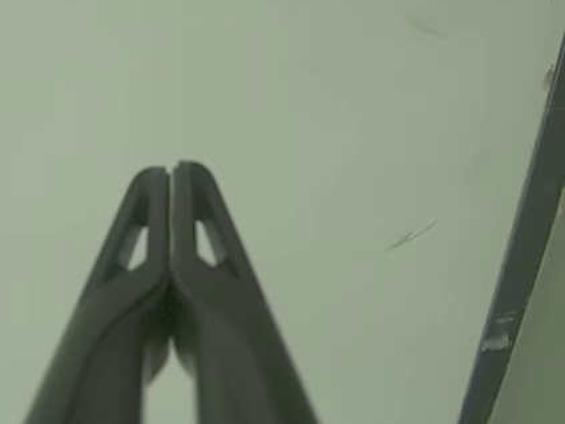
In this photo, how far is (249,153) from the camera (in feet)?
2.186

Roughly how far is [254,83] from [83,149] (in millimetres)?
176

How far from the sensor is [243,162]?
67.1 cm

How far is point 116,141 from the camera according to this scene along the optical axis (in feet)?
2.013

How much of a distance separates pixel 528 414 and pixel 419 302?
21.8cm

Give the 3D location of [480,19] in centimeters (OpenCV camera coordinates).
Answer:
(18.0, -17.9, 64.0)

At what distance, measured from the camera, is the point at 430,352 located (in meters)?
0.943

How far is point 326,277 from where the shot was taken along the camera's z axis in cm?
80.5

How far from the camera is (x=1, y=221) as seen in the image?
0.631 m

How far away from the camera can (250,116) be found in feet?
2.093

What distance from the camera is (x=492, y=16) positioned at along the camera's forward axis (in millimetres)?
642

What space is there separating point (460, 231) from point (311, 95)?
0.900ft

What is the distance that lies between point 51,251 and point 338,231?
0.318m

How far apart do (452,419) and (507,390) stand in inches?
4.39

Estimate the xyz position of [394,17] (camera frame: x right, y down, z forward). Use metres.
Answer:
(0.100, -0.177, 0.615)

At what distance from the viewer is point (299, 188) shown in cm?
71.0

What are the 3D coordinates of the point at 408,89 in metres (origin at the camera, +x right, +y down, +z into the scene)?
(0.120, -0.121, 0.669)
